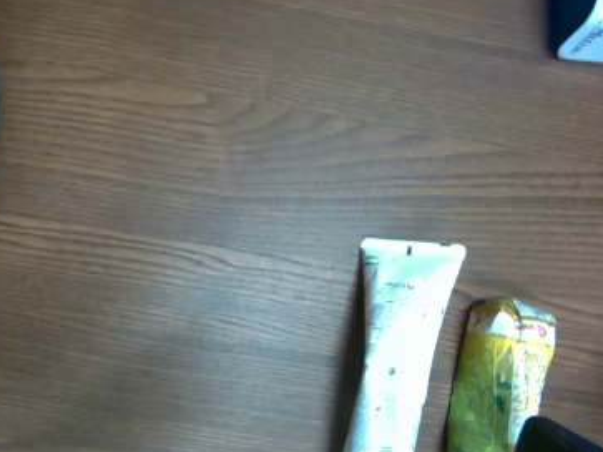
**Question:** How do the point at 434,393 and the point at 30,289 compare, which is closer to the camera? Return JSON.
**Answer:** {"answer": "point at 30,289"}

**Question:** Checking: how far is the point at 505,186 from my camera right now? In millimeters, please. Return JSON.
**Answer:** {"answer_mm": 487}

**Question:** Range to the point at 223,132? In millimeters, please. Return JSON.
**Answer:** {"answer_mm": 432}

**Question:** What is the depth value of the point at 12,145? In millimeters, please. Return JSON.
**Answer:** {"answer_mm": 387}

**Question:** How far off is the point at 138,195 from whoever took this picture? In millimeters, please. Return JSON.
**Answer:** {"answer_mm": 406}

